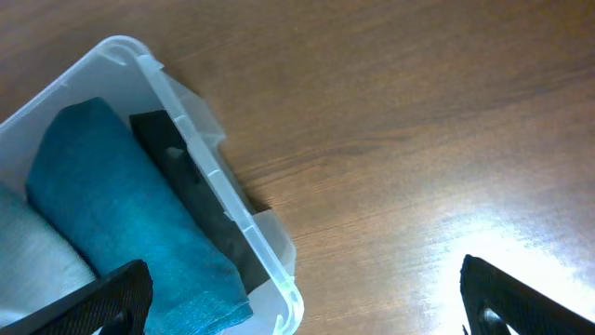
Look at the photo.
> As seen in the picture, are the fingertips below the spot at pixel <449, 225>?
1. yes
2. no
1
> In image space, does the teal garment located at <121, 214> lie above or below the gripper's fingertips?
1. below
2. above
2
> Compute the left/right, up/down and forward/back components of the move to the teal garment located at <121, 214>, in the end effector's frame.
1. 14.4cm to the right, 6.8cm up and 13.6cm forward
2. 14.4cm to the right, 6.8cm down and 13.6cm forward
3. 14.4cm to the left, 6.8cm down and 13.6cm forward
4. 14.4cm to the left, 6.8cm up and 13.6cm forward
3
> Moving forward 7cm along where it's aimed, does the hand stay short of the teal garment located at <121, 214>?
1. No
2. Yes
2
